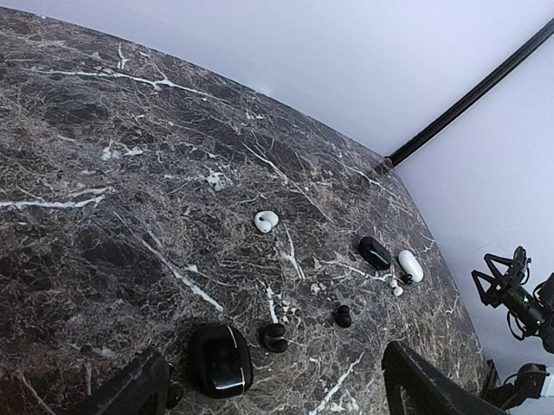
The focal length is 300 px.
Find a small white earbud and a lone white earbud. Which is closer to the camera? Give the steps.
Small white earbud: pixel (396, 290), depth ~ 41.9 cm
Lone white earbud: pixel (266, 220), depth ~ 31.5 cm
Compare the depths: 31.5 < 41.9
Answer: lone white earbud
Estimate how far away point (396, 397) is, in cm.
8.3
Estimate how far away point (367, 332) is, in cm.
33.0
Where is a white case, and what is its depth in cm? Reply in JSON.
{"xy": [410, 265], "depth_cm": 48.4}
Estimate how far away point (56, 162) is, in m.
0.196
